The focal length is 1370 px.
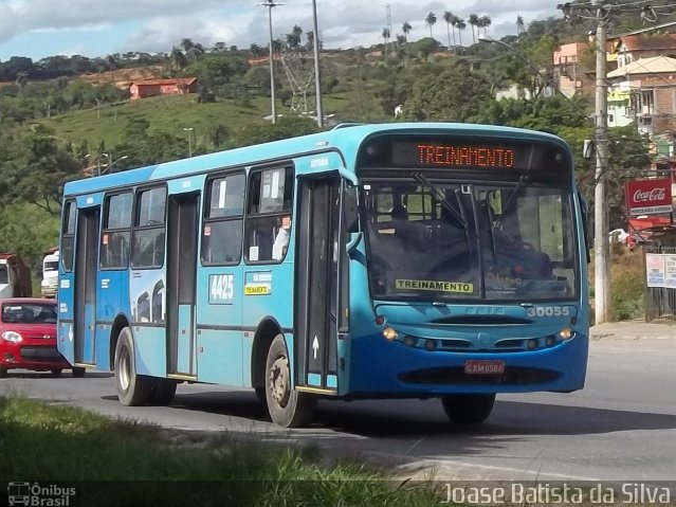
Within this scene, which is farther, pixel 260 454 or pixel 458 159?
pixel 458 159

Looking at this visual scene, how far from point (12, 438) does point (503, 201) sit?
17.4 ft

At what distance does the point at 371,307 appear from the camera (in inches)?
500

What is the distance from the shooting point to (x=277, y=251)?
1430 centimetres

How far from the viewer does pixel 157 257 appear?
17468mm

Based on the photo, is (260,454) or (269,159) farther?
(269,159)

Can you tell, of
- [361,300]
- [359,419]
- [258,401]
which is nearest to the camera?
[361,300]

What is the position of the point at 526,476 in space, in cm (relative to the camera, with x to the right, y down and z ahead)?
(136, 161, 986)

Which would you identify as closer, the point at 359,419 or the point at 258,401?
the point at 359,419

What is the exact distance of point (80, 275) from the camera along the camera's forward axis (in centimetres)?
2053

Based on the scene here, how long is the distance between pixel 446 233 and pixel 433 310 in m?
0.77

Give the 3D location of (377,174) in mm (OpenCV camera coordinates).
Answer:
(373, -757, 13055)

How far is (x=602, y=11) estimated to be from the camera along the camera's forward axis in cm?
3435

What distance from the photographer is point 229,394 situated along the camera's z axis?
68.8 ft

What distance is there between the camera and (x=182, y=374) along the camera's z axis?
54.6 feet

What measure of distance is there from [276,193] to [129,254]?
455 centimetres

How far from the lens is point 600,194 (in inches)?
1339

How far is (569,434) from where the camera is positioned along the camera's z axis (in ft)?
43.6

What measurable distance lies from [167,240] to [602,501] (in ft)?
31.5

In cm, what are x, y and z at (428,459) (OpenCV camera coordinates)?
(73, 166, 1100)

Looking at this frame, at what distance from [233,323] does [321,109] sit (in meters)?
31.9

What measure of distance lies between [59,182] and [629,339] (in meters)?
49.2

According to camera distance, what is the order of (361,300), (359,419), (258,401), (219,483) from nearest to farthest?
(219,483) → (361,300) → (359,419) → (258,401)
